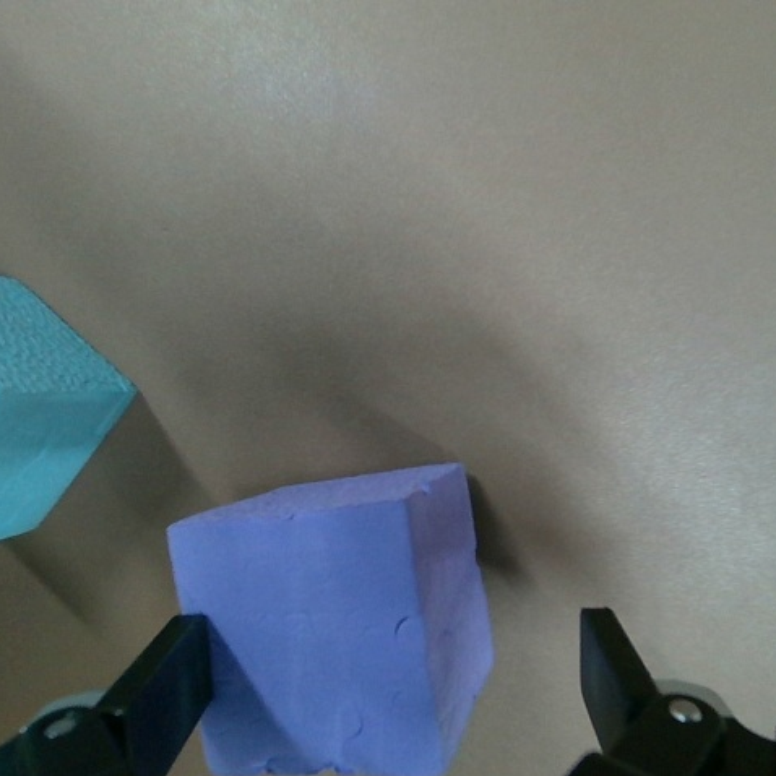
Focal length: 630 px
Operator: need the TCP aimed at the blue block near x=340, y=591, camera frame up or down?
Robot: up
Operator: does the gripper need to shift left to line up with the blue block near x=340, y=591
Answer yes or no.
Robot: yes
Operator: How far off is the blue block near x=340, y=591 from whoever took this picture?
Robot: 0.133 meters
